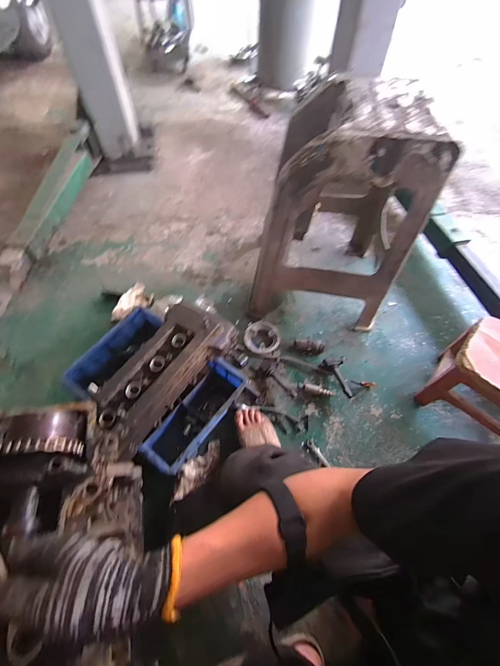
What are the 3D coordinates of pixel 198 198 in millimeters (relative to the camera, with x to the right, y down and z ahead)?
(-250, -655, 1432)

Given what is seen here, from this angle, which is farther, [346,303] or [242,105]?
[242,105]

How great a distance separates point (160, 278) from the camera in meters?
1.155

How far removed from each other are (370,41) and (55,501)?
1.769 metres

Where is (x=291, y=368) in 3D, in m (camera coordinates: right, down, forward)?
(0.136, 0.117, 0.972)

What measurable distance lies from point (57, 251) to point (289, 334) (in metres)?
0.985

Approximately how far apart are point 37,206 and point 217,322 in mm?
990

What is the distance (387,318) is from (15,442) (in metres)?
1.088

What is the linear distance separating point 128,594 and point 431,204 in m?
0.840

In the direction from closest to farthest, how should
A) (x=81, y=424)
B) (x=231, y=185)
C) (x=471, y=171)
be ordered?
(x=81, y=424)
(x=231, y=185)
(x=471, y=171)

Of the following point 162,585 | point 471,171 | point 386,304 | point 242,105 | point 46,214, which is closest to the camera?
point 162,585

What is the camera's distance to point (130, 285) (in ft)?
3.697

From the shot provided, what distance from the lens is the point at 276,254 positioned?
853mm

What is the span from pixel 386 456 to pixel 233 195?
1.284 metres

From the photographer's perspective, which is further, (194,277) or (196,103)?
(196,103)

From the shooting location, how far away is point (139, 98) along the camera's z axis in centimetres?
200.6

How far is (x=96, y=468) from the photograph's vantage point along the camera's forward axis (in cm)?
33.4

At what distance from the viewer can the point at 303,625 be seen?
25.14 inches

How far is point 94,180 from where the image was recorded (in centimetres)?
148.2

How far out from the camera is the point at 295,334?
1.055 meters

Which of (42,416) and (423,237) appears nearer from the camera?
(42,416)

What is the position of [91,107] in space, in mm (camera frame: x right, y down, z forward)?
(-742, -1056, 1379)

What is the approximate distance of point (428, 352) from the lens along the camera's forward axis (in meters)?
1.025
